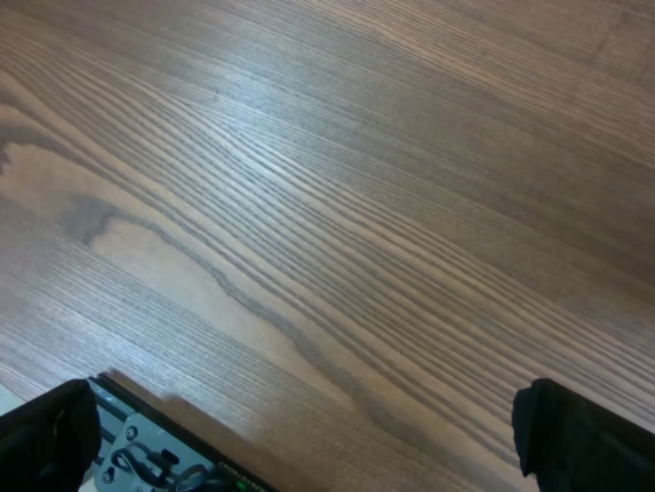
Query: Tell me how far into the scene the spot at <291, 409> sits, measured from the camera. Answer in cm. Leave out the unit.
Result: 33.9
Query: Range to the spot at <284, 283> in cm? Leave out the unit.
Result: 35.0
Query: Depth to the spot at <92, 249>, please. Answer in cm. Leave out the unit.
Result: 37.0
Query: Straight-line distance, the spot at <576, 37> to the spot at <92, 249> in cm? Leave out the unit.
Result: 42.7
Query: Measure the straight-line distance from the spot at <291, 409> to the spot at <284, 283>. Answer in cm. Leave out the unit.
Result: 9.6
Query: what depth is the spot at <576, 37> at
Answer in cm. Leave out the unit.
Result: 34.7
